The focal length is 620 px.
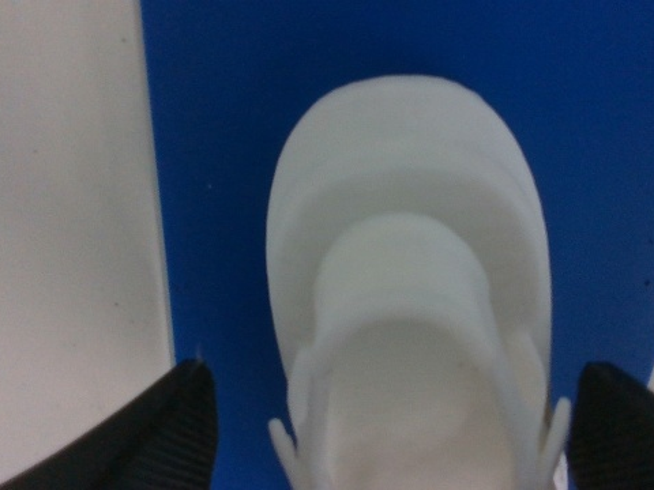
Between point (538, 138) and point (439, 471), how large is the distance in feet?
0.217

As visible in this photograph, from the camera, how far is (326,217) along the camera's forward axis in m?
0.119

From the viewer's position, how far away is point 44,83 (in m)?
0.119

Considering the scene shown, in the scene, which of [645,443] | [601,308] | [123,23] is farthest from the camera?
[601,308]

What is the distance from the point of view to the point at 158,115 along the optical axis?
0.124m

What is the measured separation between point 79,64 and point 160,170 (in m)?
0.025

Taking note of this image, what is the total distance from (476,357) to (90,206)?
0.083m

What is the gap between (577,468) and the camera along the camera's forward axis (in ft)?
0.371

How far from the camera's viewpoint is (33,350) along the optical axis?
149 mm

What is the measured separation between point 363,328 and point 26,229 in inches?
2.98

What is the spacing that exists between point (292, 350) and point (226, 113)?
0.166 feet

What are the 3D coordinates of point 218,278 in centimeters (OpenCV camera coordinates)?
(-2.4, 0.8, 14.1)

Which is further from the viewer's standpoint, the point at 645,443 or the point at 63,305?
the point at 63,305

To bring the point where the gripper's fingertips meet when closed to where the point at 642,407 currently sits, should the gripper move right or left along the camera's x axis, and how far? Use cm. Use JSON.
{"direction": "right", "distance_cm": 3.6}

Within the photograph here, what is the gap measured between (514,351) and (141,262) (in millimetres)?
82

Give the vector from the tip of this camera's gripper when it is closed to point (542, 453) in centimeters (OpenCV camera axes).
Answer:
(3.5, 1.5, 1.6)

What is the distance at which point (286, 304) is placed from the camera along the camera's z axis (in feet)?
0.421

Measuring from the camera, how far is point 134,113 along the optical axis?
0.120 metres

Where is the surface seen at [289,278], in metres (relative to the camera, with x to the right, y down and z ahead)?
(-0.008, 0.007, 0.126)

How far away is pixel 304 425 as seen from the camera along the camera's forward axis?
0.408ft

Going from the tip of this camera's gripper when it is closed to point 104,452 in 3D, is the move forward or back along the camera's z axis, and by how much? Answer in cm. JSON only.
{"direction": "back", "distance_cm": 3.4}

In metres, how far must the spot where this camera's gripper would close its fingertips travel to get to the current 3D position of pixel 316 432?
0.016

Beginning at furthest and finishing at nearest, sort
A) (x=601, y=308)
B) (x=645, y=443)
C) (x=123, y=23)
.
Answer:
1. (x=601, y=308)
2. (x=123, y=23)
3. (x=645, y=443)

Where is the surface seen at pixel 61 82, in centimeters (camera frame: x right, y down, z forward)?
(-4.9, -3.0, 11.8)

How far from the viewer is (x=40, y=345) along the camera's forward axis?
14.8 cm

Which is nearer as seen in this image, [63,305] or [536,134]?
[536,134]
